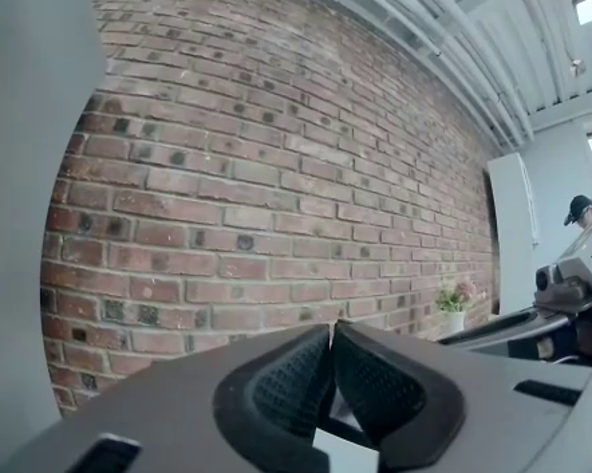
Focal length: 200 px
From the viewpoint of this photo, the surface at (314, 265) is 56.0cm away.
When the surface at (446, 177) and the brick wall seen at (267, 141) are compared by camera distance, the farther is the surface at (446, 177).
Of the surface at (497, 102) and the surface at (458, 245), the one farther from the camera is the surface at (497, 102).
